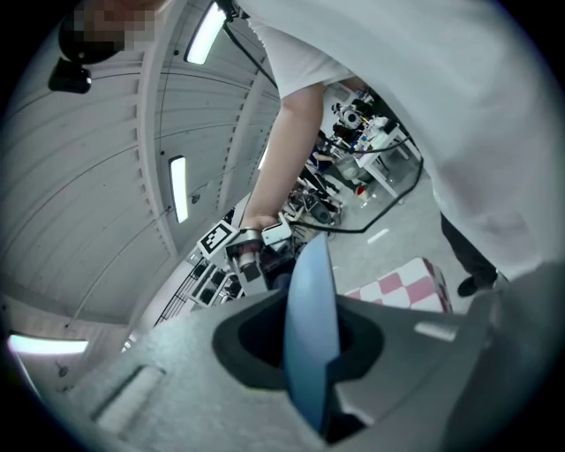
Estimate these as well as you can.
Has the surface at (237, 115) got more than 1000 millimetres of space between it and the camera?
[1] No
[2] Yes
2
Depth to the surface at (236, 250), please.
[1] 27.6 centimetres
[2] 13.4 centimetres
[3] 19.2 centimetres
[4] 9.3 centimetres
3
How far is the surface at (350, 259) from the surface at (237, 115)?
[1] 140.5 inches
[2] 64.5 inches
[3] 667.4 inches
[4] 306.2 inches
1
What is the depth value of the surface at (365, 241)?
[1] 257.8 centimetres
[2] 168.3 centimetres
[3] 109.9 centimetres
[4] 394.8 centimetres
2
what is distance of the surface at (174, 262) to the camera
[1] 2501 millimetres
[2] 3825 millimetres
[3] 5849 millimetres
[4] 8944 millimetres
1
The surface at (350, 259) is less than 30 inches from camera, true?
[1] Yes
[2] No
2
